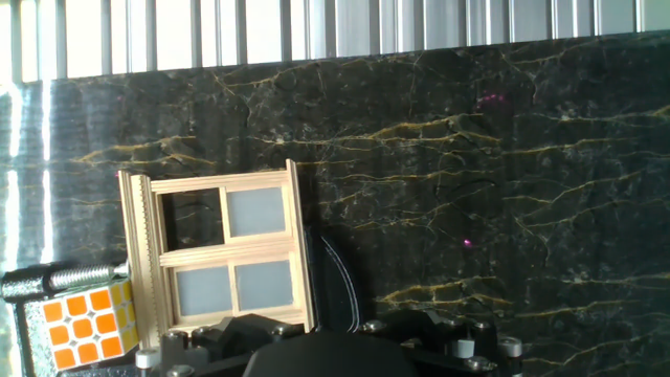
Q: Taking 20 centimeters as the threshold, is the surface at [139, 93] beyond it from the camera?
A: yep
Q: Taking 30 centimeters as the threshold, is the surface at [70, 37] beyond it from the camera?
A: yep
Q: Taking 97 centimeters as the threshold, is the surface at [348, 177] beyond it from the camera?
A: nope
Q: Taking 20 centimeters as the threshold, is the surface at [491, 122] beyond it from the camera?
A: yep
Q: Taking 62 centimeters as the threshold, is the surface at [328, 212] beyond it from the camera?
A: nope
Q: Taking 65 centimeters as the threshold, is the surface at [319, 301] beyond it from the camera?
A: nope
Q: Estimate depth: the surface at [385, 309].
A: The depth is 41.6 centimeters.
